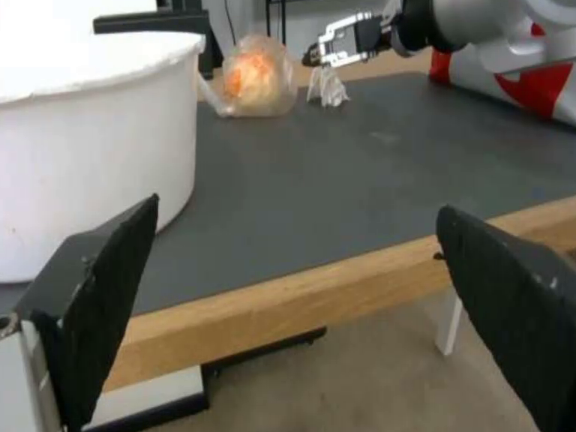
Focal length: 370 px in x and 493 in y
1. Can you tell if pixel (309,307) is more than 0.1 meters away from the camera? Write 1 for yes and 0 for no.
1
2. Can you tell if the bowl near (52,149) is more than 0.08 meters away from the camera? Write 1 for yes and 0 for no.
1
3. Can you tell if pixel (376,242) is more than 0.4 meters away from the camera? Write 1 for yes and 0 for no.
0
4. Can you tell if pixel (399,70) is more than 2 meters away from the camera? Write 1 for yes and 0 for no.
0
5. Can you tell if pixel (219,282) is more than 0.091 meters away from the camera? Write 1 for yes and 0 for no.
1
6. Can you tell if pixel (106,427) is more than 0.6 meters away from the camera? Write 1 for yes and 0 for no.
1
